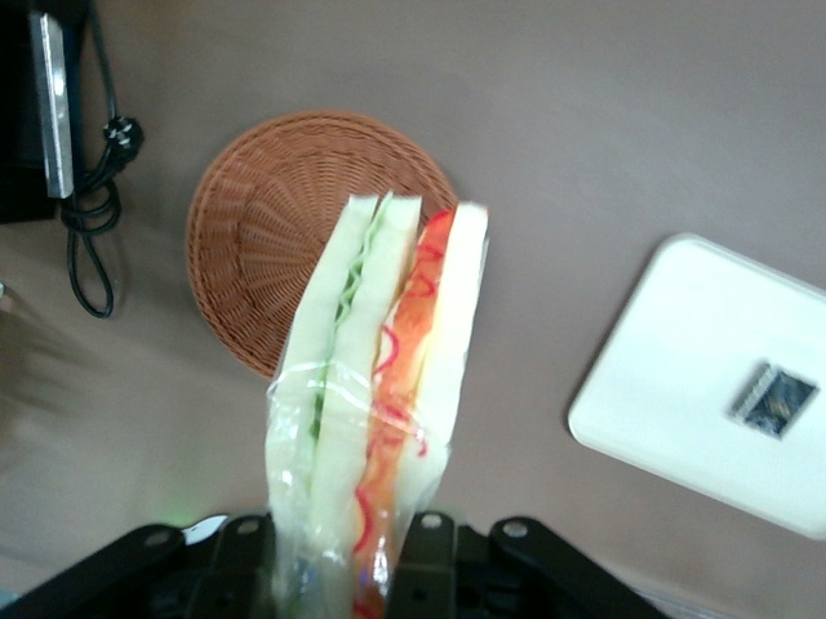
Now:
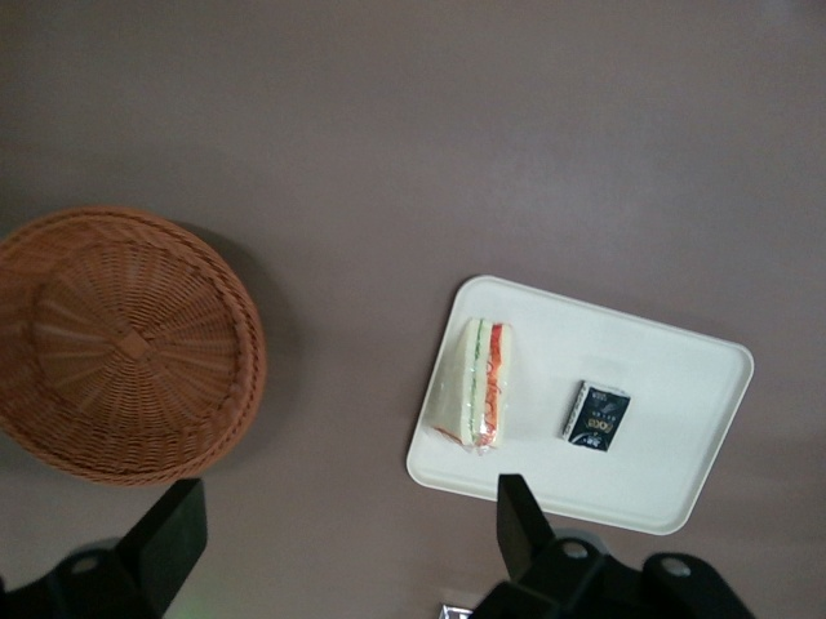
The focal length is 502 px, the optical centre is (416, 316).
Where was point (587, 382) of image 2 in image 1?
[774, 365]
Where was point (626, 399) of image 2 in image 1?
[815, 389]
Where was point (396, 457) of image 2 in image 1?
[557, 411]
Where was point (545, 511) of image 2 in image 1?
[695, 491]
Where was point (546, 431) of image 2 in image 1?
[716, 408]
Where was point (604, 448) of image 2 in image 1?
[779, 436]
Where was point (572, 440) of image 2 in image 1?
[748, 422]
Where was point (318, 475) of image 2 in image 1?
[475, 415]
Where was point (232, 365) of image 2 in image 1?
hidden
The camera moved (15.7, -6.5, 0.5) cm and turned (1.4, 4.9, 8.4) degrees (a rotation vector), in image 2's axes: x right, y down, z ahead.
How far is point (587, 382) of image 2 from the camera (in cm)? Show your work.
Match in image 1: (774, 365)
Lens distortion: small
Corrected for the turn = (774, 365) rotated by (-1.4, -4.9, -8.4) degrees = (717, 327)
Parallax in x = 717 - 587 = 130 px
Pixels from centre = 717 - 416 = 301 px
Depth = (focal length * move right - pixels from centre * move ahead) / parallax = (502 * 15.7 - 301 * 0.5) / 130 = (7881.4 - 150.5) / 130 = 7730.9 / 130 = 59.5 cm
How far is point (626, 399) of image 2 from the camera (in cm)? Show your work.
Match in image 1: (815, 389)
Lens distortion: small
Corrected for the turn = (815, 389) rotated by (-1.4, -4.9, -8.4) degrees = (757, 344)
Parallax in x = 757 - 626 = 131 px
Pixels from centre = 757 - 416 = 341 px
Depth = (focal length * move right - pixels from centre * move ahead) / parallax = (502 * 15.7 - 341 * 0.5) / 131 = (7881.4 - 170.5) / 131 = 7710.9 / 131 = 58.9 cm
